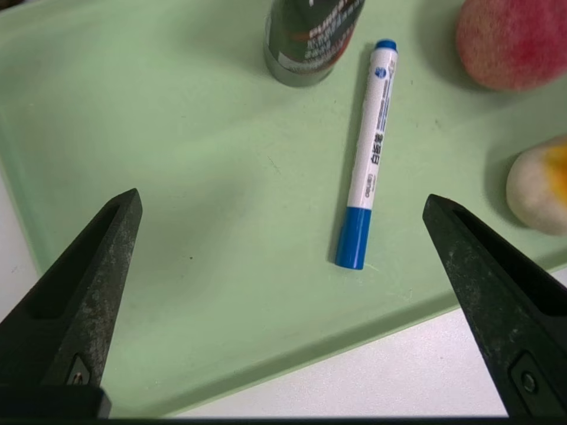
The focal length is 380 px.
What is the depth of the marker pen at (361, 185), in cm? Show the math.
Real size ≈ 14.3 cm
Edges: (348, 268), (386, 40)
Apparent size = √((386 − 348)² + (268 − 40)²) = 231 px
Depth = focal length × real size ÷ apparent size = 380 × 14.3 ÷ 231 = 23.5 cm
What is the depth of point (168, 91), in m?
0.246
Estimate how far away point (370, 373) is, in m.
0.249
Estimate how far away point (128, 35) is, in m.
0.245
